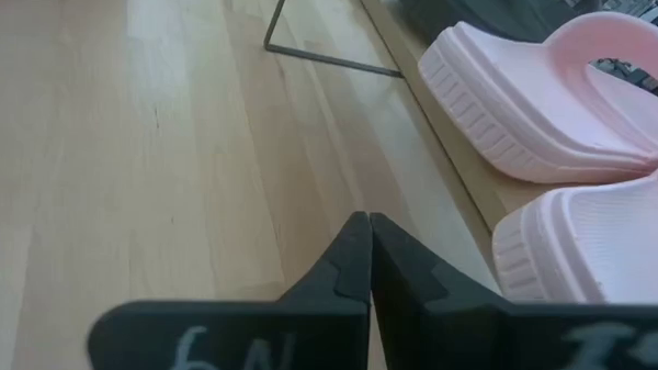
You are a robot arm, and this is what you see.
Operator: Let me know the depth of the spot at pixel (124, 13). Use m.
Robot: 0.330 m
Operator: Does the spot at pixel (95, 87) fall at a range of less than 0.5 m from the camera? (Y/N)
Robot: Y
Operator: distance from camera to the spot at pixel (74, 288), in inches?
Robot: 7.5 in
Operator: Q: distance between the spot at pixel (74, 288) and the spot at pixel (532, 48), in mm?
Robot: 294 mm
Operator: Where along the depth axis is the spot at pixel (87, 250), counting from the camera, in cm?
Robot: 20.4 cm
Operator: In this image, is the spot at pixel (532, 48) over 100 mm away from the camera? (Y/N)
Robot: Y
